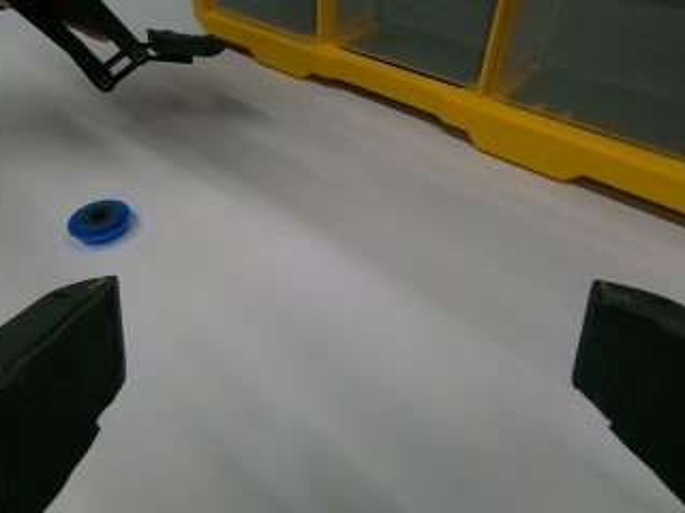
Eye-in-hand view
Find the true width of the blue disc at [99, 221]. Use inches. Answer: 1.1 in.
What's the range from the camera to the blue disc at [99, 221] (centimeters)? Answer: 22.0 cm.
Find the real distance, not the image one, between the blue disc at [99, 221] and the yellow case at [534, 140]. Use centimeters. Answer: 22.1 cm.
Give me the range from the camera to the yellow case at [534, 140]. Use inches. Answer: 9.4 in.
